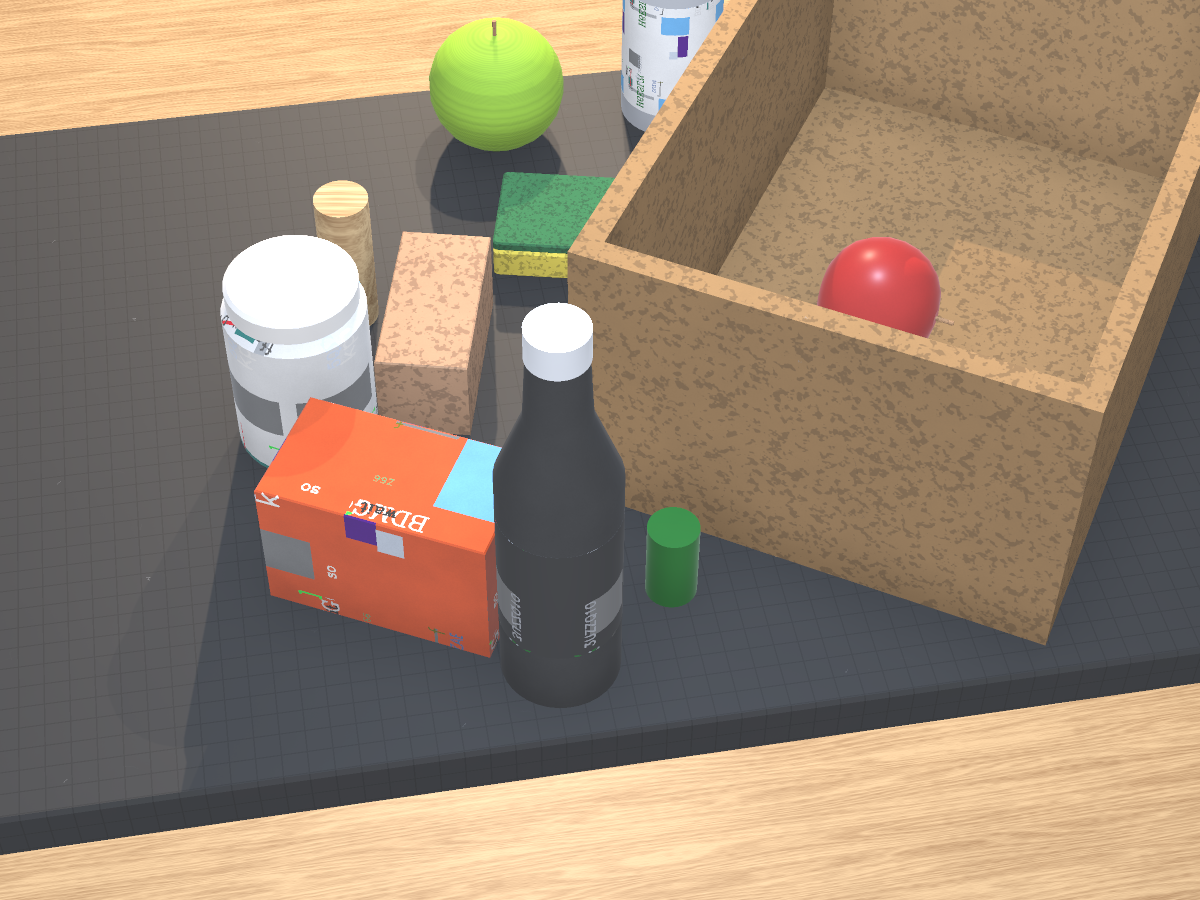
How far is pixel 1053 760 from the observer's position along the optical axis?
1.910 metres

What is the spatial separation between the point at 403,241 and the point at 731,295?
10.35 inches

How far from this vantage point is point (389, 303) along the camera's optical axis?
1.217 meters

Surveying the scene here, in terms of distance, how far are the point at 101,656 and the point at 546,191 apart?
385mm

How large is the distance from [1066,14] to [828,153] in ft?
0.536

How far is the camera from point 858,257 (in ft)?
3.993

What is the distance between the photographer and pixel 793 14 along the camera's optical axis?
1288mm

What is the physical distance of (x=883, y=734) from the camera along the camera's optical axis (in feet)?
6.322

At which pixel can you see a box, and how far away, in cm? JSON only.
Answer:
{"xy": [384, 525], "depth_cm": 107.5}

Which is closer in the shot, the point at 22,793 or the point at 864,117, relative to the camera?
the point at 22,793

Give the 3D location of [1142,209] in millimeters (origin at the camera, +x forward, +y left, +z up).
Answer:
(1345, -322, 143)

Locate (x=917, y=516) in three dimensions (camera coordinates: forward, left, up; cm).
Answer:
(110.3, -15.4, -3.2)

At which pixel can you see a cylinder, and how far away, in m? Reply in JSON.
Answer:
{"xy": [672, 556], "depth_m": 1.116}

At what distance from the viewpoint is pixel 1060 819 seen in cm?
187.1

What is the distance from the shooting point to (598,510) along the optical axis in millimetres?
1005

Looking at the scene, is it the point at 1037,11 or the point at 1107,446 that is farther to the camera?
the point at 1037,11

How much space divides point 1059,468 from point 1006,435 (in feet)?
0.095

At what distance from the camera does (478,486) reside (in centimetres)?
109.1

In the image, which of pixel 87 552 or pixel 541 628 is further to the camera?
pixel 87 552
